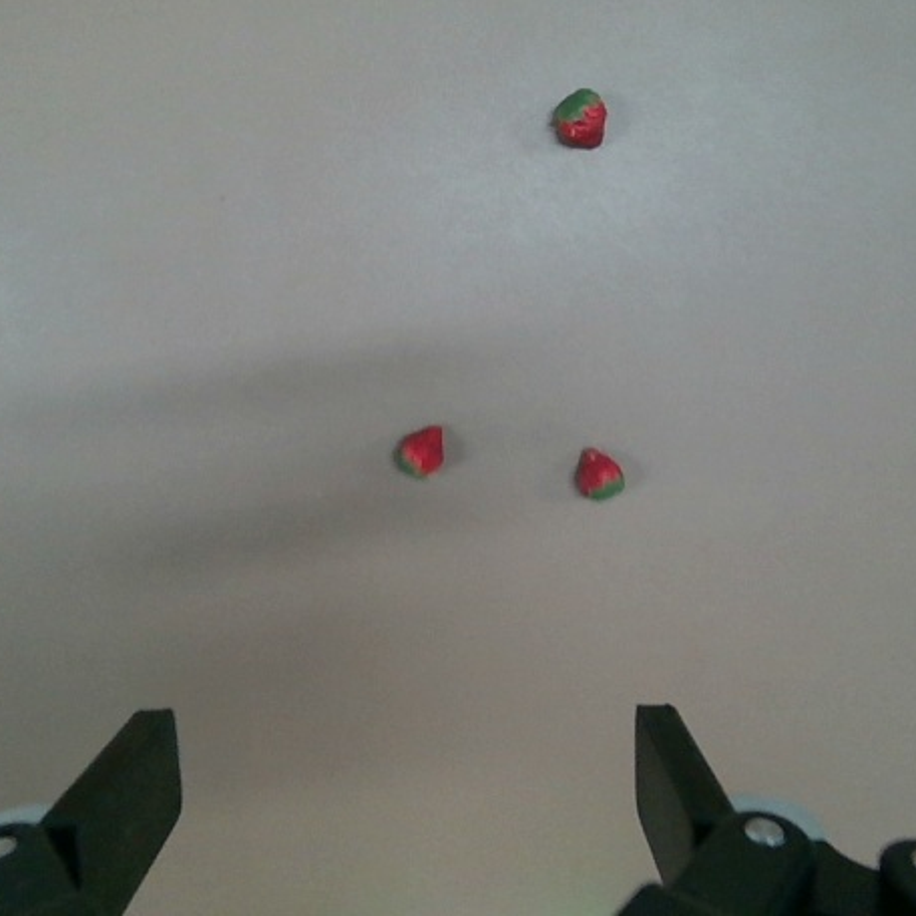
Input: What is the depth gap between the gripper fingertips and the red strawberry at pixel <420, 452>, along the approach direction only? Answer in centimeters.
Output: 38.3
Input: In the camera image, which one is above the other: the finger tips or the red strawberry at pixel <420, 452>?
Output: the red strawberry at pixel <420, 452>
